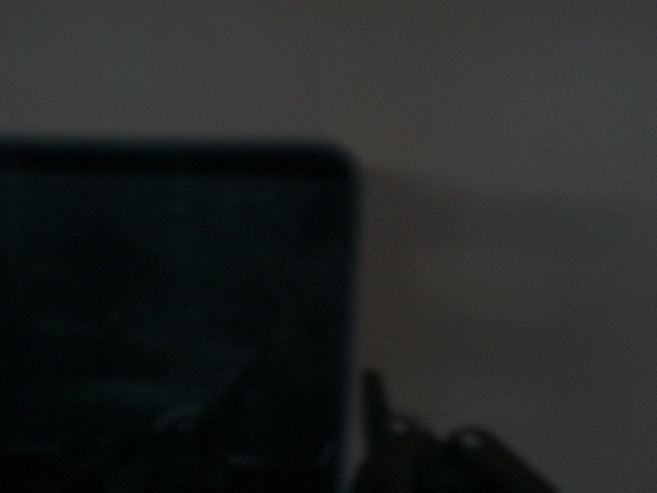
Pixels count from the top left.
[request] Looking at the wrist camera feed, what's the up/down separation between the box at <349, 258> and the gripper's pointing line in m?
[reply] Target offset 0.045 m up.
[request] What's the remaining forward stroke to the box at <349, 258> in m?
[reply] 0.080 m forward.
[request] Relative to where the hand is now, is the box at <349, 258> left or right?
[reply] Should be right.
